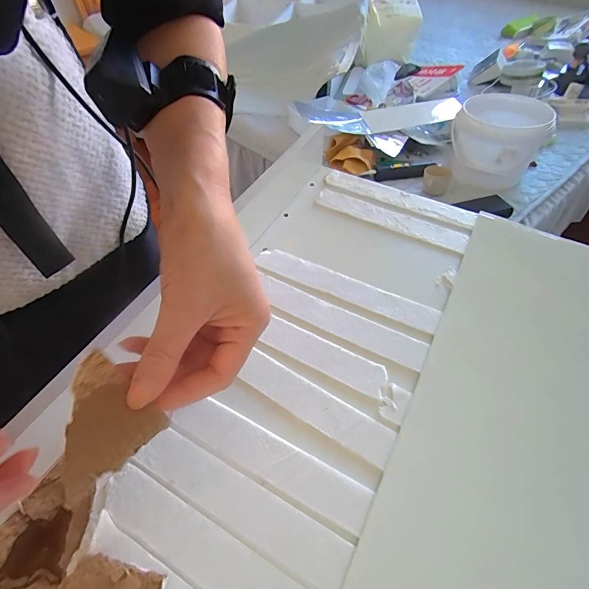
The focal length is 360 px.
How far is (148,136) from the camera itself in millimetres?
257

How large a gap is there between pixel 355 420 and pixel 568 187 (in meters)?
0.94

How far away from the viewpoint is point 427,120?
3.462ft

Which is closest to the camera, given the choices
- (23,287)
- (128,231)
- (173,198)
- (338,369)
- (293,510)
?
(173,198)

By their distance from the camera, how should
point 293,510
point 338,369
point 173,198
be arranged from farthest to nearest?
point 338,369 → point 293,510 → point 173,198

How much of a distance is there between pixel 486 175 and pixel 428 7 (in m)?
1.62

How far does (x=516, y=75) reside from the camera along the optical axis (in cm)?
123.3

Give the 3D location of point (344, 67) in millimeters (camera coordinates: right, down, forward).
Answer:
(143, -646, 1017)

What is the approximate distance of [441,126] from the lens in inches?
40.66

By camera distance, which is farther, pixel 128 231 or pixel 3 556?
pixel 128 231

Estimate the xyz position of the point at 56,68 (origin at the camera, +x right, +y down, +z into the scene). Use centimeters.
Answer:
(-20.6, -19.6, 31.0)

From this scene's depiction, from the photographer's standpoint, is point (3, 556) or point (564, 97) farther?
point (564, 97)

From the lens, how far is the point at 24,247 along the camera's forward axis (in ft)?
1.04

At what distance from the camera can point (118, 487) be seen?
0.24 meters

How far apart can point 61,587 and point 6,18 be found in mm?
347

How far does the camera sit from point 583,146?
0.93 m

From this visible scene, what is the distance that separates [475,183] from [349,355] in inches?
30.22

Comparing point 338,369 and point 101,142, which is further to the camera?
point 101,142

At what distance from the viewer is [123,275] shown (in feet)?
1.45

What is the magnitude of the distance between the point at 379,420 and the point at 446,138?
98.4 cm

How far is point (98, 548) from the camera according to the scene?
0.21 metres

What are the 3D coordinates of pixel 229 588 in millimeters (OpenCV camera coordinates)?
(-38, 170, 206)

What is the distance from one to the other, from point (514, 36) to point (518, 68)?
16.15 inches
